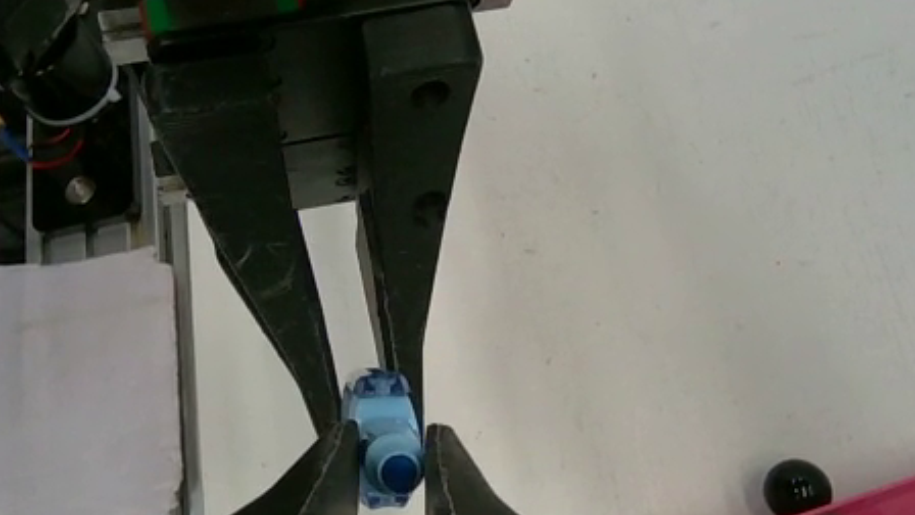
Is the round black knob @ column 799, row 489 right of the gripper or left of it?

The answer is right.

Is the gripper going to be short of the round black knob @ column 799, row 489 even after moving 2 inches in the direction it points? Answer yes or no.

yes

